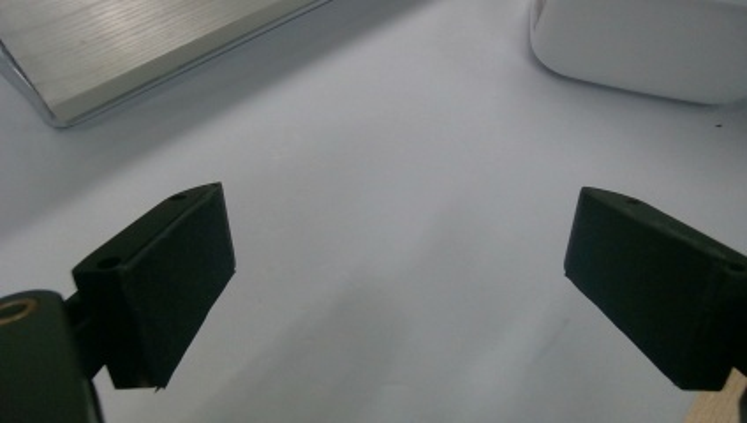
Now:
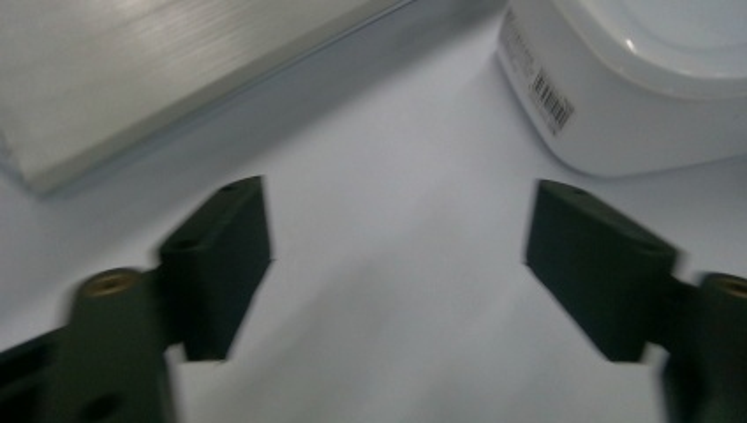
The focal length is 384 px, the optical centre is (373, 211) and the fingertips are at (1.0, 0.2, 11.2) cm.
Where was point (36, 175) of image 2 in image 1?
[58, 104]
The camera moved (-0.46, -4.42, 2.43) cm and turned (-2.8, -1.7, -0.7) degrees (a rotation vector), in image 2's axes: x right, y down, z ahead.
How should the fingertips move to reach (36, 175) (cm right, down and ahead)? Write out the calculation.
In image 1: (58, 104)
Lens distortion: small
Without the rotation = (58, 104) rotated by (2.8, 1.7, 0.7) degrees = (74, 83)
Shift in y = 83 − 175 = -92 px
Pixels from centre = 83 − 211 = -128 px
Depth = (focal length × move down − pixels from centre × move ahead) / shift = (384 × (-4.42) − (-128) × 2.43) / (-92) = (-1697.28 − (-311.04)) / (-92) = -1386.24 / (-92) = 15.1 cm
Right of the camera ≈ -13.4 cm
Down from the camera ≈ -1.5 cm
From the fingertips = (right, down, depth) − fingertips = (-13.4, -1.5, 15.1) − (1.0, 0.2, 11.2) = (-14.4, -1.7, 3.9) cm
Is that point where the fingertips would close? no
